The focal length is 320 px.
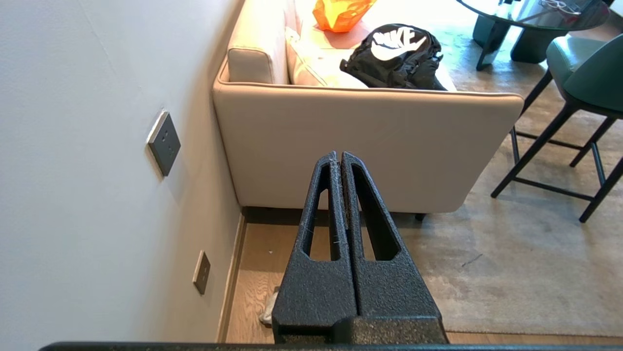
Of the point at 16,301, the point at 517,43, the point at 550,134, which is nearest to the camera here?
the point at 16,301

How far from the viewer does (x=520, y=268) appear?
1.225 metres

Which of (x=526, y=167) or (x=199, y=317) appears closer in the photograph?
(x=199, y=317)

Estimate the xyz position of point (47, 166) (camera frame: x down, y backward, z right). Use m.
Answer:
(-0.014, -0.310, -0.259)

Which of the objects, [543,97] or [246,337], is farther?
[543,97]

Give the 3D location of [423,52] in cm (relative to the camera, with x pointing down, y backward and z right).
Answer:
(-51.5, -127.2, 44.8)

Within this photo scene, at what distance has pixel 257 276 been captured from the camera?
1.176m

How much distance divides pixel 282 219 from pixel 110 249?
0.936 meters

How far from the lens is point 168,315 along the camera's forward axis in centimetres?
60.9

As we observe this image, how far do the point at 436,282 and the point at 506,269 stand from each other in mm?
292

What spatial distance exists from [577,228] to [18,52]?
1.789 meters

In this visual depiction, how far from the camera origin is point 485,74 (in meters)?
2.181

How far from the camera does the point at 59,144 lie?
1.066 ft

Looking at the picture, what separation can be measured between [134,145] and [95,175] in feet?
0.319

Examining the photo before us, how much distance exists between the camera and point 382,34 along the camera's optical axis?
130.4 cm

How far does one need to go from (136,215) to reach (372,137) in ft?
2.109

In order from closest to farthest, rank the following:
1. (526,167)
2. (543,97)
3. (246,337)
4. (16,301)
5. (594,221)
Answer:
(16,301) → (246,337) → (594,221) → (526,167) → (543,97)

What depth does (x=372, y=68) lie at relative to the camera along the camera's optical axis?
1178mm

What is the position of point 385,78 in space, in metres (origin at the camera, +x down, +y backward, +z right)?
(-0.380, -1.178, 0.275)

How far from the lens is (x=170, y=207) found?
1.983 ft

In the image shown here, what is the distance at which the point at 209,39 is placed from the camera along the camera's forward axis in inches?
30.95

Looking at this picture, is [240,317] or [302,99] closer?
[302,99]

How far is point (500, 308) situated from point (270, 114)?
1.037m
